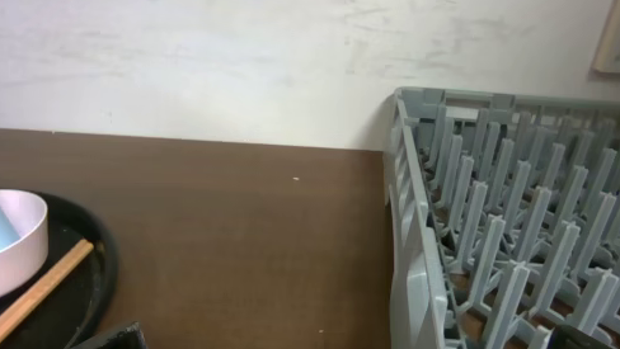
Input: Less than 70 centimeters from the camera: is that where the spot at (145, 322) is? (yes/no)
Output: yes
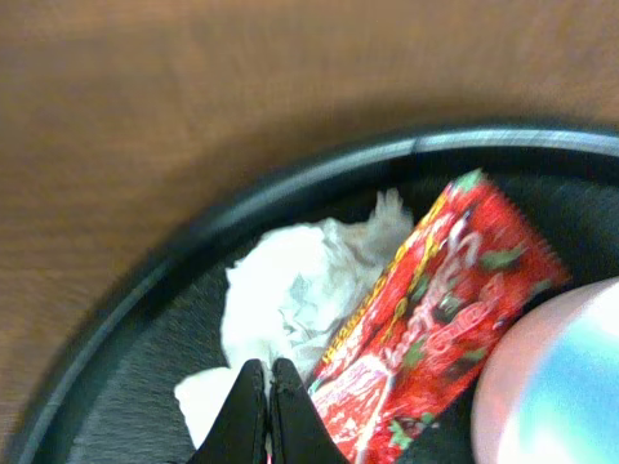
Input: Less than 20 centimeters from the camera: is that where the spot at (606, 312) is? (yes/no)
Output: yes
